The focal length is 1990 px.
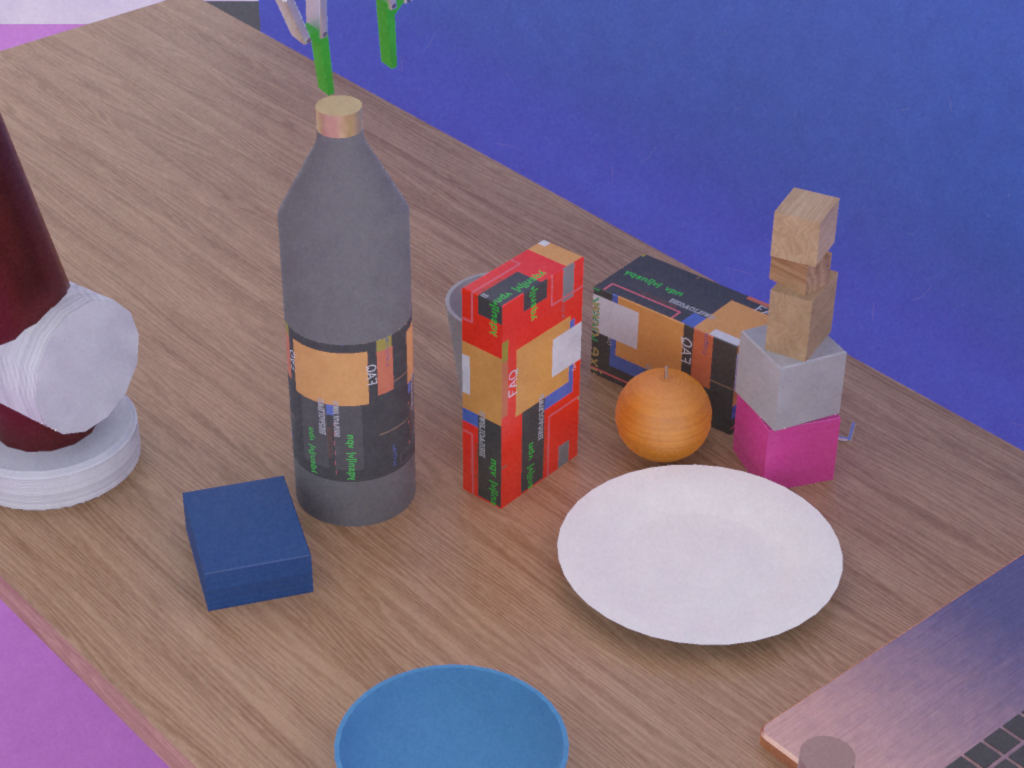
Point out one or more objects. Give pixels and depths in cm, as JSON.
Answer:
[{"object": "block", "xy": [789, 381], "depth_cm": 140.2}, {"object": "box", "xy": [521, 372], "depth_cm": 138.9}]

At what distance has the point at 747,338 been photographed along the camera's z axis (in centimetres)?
142.6

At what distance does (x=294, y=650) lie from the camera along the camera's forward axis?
1311 millimetres

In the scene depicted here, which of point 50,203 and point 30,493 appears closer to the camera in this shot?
point 30,493

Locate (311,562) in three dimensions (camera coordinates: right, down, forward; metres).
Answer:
(-0.136, 0.121, 1.345)

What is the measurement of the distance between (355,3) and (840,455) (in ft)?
2.935

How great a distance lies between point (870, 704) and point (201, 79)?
1.069 meters

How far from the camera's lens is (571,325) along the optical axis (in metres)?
1.417

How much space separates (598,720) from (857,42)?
25.35 inches

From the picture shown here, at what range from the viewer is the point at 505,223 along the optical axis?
70.20 inches

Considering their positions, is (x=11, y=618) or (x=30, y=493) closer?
(x=30, y=493)

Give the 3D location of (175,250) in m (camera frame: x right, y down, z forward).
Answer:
(-0.295, -0.117, 1.739)

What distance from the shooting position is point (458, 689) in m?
1.245

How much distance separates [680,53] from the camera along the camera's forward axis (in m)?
1.776

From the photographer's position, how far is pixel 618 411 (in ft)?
4.825

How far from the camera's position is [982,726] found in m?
1.241

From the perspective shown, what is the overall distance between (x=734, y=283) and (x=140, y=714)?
2.569ft

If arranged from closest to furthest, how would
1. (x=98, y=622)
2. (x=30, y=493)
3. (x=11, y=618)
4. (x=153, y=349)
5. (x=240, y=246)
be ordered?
(x=98, y=622) → (x=30, y=493) → (x=153, y=349) → (x=240, y=246) → (x=11, y=618)
